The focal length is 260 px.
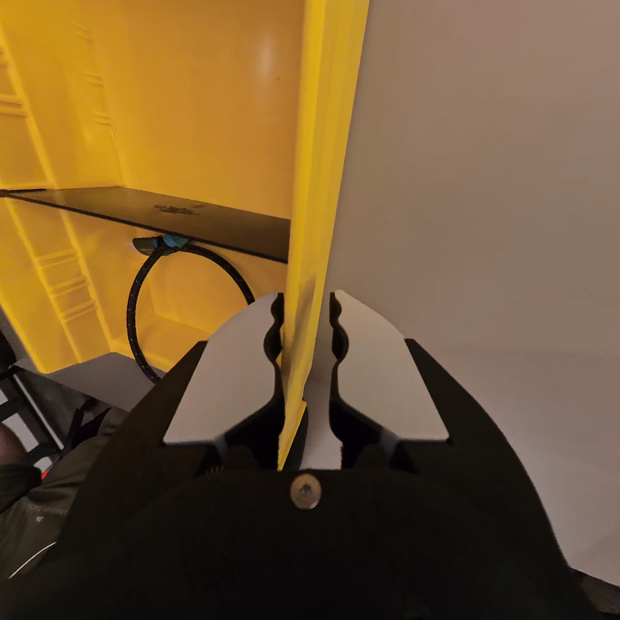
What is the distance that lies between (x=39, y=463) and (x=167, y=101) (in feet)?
8.179

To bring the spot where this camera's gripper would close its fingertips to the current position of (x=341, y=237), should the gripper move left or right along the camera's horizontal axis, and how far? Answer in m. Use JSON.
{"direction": "right", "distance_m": 0.023}

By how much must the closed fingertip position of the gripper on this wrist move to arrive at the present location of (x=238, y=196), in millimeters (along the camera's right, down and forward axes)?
(-51, -76, 45)

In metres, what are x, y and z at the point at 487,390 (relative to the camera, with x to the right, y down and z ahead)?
(0.136, 0.062, 0.200)

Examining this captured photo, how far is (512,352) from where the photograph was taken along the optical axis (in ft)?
0.591

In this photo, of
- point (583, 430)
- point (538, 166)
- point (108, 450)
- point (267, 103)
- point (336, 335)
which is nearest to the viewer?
point (108, 450)

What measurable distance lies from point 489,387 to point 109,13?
0.360 metres

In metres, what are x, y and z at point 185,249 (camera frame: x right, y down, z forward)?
(-0.102, -0.050, 0.212)

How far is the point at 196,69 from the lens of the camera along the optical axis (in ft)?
0.533

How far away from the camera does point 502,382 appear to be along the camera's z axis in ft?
0.630

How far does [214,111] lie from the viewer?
170mm

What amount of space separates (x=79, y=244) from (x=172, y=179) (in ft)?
0.293

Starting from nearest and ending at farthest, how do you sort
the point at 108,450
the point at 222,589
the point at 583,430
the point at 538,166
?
the point at 222,589 < the point at 108,450 < the point at 538,166 < the point at 583,430

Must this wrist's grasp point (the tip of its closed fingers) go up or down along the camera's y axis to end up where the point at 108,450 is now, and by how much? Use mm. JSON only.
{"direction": "down", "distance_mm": 40}

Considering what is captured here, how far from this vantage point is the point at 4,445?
0.479m

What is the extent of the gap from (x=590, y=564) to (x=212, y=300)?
0.441 metres

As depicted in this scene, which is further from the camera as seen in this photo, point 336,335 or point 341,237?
point 341,237

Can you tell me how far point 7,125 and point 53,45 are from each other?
0.188 feet

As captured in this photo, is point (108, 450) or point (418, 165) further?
point (418, 165)

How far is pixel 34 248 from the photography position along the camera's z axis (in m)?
0.182

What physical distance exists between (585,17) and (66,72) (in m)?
0.280

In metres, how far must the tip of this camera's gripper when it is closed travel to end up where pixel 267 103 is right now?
0.122

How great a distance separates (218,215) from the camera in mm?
172

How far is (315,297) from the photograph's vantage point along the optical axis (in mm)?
161

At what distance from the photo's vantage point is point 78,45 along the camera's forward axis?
169 mm

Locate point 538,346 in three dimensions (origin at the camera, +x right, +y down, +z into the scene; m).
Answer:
(0.152, 0.024, 0.172)
